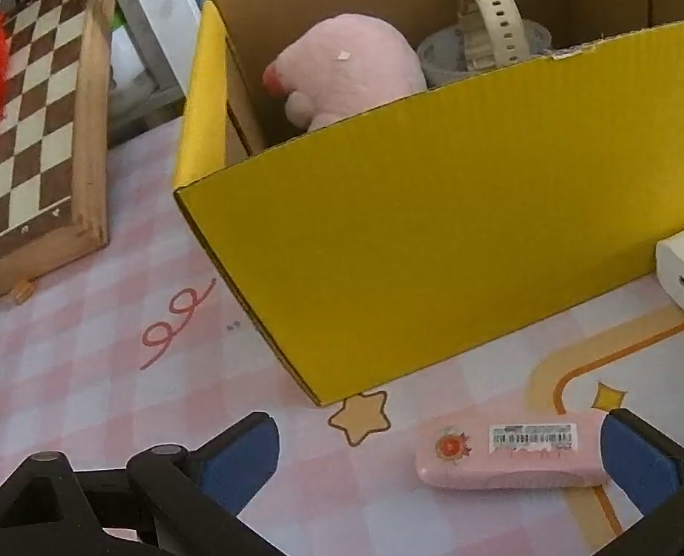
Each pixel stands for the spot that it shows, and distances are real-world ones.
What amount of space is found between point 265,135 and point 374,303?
0.188 metres

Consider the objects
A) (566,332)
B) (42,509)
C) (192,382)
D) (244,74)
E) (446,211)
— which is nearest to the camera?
(42,509)

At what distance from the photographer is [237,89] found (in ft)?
0.933

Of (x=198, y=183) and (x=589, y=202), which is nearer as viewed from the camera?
(x=198, y=183)

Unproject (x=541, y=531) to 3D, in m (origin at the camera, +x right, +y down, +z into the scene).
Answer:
(0.064, 0.086, 0.163)

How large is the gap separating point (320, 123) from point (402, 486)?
183 mm

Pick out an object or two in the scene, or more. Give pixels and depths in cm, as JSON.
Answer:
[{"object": "pink eraser-like stick", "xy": [511, 451], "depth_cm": 16.8}, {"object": "cream watch", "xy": [489, 17], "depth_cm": 26.9}, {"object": "chessboard", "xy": [29, 128], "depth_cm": 36.5}, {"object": "pink plush toy", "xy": [348, 69], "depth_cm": 27.2}, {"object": "yellow cardboard box", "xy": [500, 225], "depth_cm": 17.4}]

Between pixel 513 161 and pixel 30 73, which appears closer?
pixel 513 161

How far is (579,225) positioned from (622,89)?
0.178 ft

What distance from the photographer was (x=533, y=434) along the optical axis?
170 millimetres

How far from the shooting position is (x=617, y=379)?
0.189 meters

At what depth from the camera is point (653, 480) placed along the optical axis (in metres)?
0.093

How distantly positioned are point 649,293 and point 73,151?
0.360 m

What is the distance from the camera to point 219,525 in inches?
2.95

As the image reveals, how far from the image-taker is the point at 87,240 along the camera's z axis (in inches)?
13.89

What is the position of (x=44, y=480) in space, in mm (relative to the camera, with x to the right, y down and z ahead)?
(-55, 35, 85)

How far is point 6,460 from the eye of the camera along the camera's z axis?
267 millimetres

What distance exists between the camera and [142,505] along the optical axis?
8.7cm
